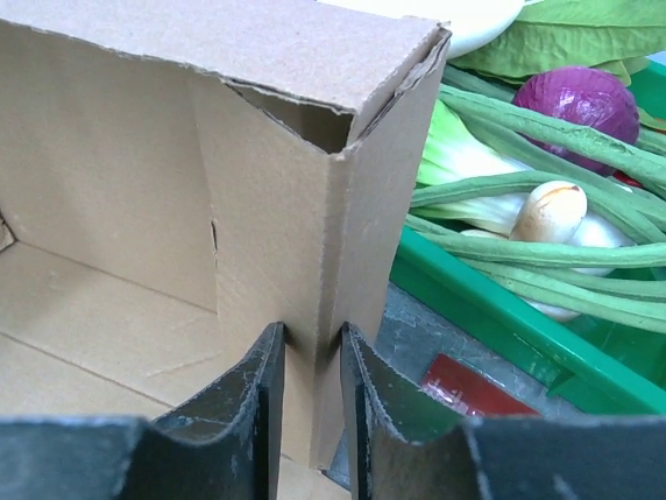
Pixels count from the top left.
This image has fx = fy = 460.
Q1. Would a small rightward step of the gripper, as seen by the wrist camera, shrink its side-to-side gap to the small red packet at pixel (451, 381)?
A1. yes

Q2. Which half of the photo should I crop off to remove the part of the paper box at pixel (176, 174), left or right?
A2. left

